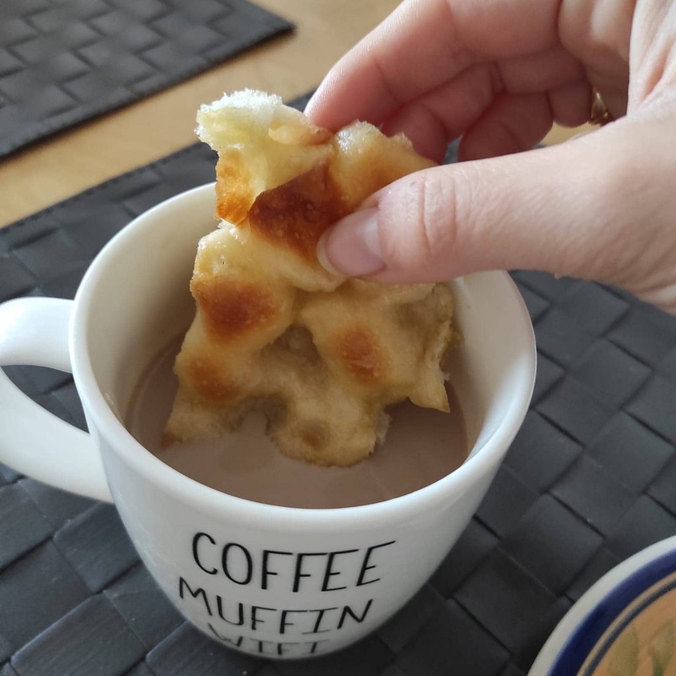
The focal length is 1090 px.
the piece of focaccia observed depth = 237 mm
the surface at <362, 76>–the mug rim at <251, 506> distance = 146 mm
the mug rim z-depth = 195 mm
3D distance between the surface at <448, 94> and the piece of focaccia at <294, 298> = 115 mm
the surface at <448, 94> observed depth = 323 mm
